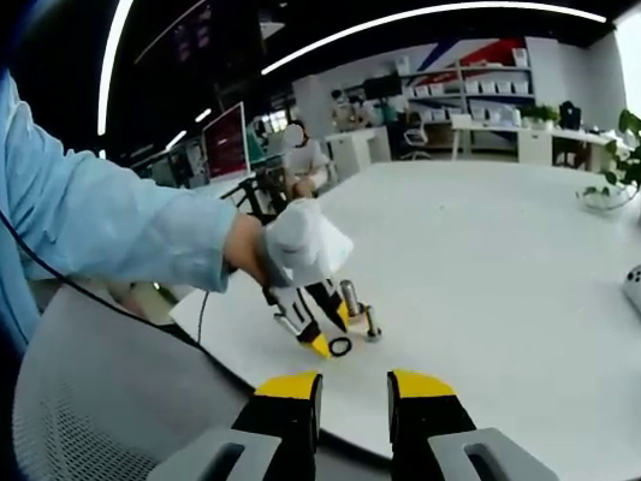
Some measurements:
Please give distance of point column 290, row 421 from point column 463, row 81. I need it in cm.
Roughly 578.3 cm.

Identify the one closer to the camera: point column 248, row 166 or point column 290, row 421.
It's point column 290, row 421.

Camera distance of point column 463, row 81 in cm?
Somewhere near 383.2 cm.

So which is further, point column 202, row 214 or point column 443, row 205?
point column 443, row 205

